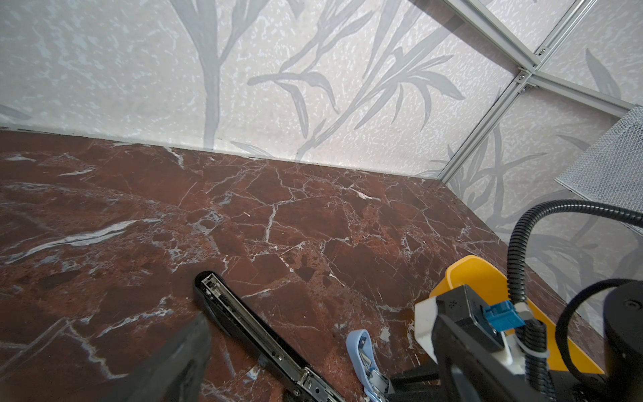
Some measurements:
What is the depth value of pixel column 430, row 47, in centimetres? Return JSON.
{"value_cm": 52.3}

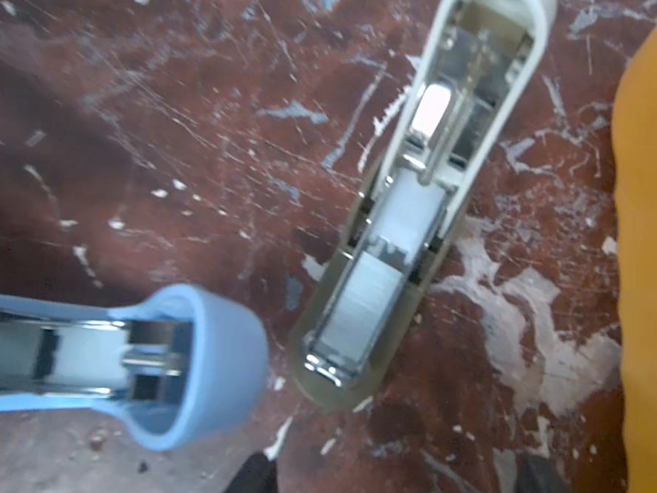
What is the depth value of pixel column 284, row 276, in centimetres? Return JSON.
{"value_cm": 15.3}

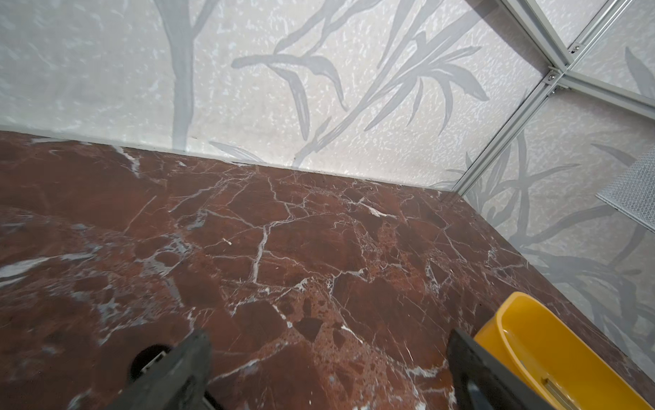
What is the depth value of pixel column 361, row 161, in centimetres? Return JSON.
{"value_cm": 57.1}

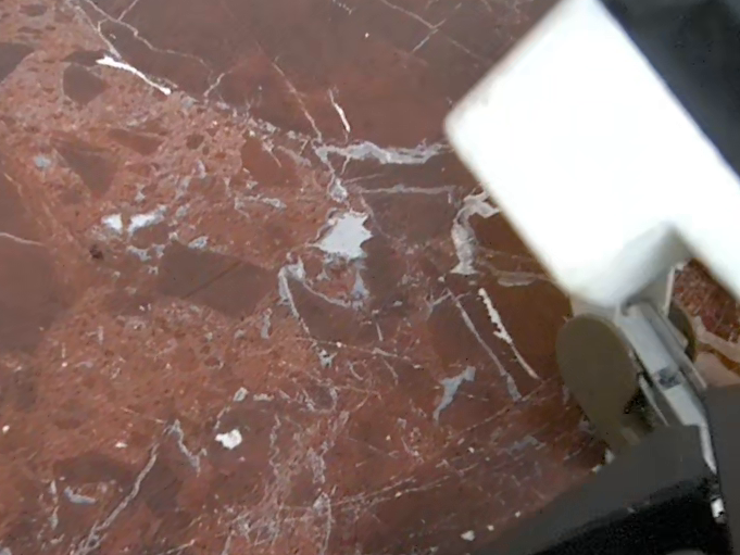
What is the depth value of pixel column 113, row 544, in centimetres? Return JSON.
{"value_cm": 15.6}

